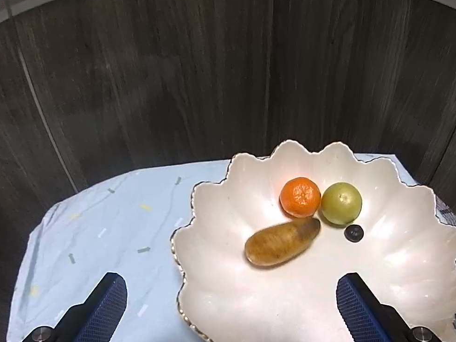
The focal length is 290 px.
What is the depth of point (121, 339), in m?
0.234
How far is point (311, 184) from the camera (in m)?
0.307
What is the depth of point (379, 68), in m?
0.379
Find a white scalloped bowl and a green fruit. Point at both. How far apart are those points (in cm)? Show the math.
White scalloped bowl: at (274, 329), depth ≈ 23.9 cm
Green fruit: at (341, 199), depth ≈ 29.1 cm
Offset in the image plane ≈ 14.2 cm
Depth offset = 29.1 - 23.9 = 5.2 cm
Straight-line distance = sqrt(offset in the image plane^2 + depth offset^2) = sqrt(14.2^2 + 5.2^2) = 15.1 cm
